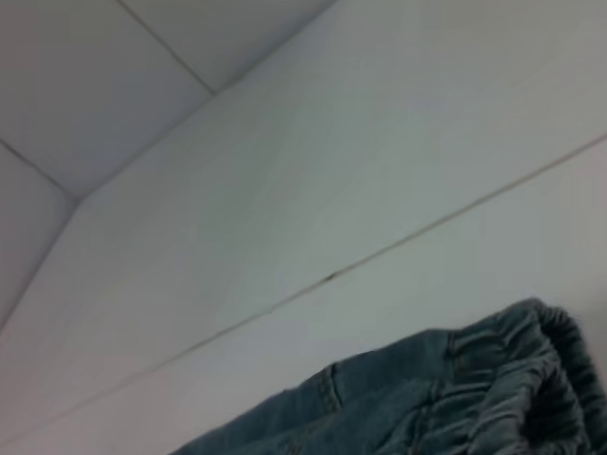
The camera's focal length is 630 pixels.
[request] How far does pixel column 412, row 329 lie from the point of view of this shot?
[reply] It's 13.4 in away.
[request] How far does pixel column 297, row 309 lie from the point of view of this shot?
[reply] It's 17.2 in away.
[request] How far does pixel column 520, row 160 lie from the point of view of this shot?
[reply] It's 14.5 in away.
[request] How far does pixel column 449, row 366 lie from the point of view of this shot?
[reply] It's 10.6 in away.
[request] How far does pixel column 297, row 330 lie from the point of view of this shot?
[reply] It's 16.6 in away.
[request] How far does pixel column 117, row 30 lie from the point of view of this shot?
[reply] It's 33.8 in away.
